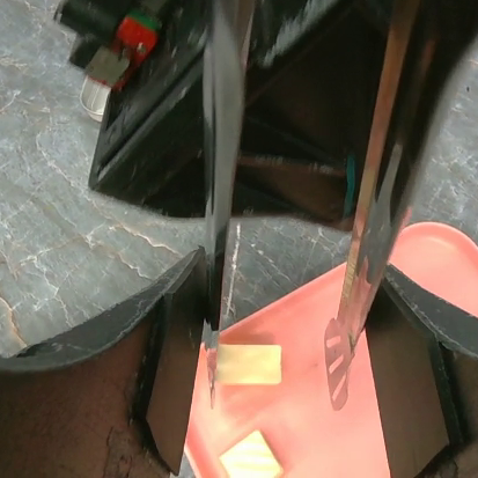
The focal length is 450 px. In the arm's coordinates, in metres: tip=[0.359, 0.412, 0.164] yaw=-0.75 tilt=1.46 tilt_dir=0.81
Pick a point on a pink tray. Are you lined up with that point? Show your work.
Pink tray: pixel (316, 442)
Where the gripper would land if it went straight down: (283, 264)
Gap right in the image ≈ 0.030 m
Gap up in the image ≈ -0.038 m
Image right, in the arm's axes = (cos(yaw), sin(yaw)) = (cos(-0.75), sin(-0.75)) = (0.732, -0.682)
Image up, in the arm's axes = (-sin(yaw), cos(yaw)) = (0.682, 0.732)
Move = gap right × image right + gap up × image up = 0.030 × (0.732, -0.682) + (-0.038) × (0.682, 0.732) = (-0.004, -0.048) m
New position = tip + move = (0.359, 0.412) + (-0.004, -0.048) = (0.355, 0.364) m
Distance to move = √((-0.004)² + (-0.048)²) = 0.048 m
Lined up (within 0.02 m)? 0.048 ≥ 0.02, so no
